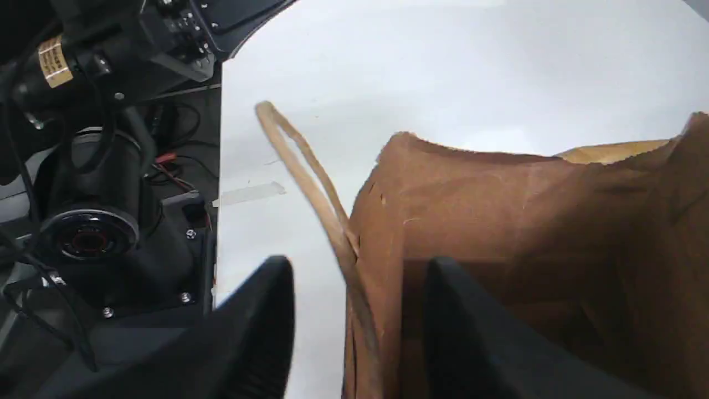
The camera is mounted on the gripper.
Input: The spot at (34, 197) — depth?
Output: ~0.364 m.
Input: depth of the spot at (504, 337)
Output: ~0.080 m.
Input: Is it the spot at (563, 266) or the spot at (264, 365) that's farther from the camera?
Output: The spot at (563, 266).
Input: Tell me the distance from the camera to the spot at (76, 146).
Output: ~0.369 m.
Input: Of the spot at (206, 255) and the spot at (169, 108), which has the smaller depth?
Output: The spot at (206, 255).
